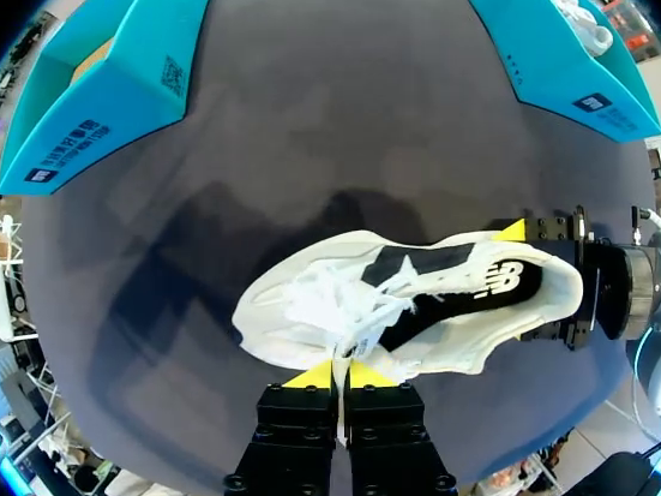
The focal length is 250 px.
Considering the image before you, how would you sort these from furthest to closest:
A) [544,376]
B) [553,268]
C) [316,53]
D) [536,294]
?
1. [544,376]
2. [316,53]
3. [536,294]
4. [553,268]

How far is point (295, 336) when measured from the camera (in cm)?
18.3

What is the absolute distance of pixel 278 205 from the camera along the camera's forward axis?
0.234 m

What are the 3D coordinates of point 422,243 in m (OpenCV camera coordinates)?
(0.090, -0.005, 0.237)

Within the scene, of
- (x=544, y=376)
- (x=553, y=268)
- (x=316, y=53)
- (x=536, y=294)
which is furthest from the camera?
(x=544, y=376)

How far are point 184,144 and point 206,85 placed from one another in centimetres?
7.6

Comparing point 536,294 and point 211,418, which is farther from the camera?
point 211,418

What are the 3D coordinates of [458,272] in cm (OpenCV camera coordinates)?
(7.9, 1.4, 14.3)

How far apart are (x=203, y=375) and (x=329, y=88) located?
35.0 cm

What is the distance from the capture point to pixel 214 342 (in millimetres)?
245

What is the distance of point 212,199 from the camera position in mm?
234

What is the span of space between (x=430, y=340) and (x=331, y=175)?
0.170 m

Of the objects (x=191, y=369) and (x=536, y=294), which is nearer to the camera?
(x=536, y=294)

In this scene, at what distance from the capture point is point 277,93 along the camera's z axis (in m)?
0.226

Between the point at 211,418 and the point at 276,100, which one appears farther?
the point at 211,418

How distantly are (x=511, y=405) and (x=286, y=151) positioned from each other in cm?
44.9

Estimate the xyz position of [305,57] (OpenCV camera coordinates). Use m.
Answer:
(-0.030, -0.212, 0.222)

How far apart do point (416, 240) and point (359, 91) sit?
0.539 ft

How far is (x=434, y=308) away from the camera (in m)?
0.205

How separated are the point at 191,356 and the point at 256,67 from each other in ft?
1.104

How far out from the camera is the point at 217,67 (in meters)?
0.222

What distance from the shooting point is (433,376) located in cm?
24.6

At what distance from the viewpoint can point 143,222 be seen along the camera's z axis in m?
0.236
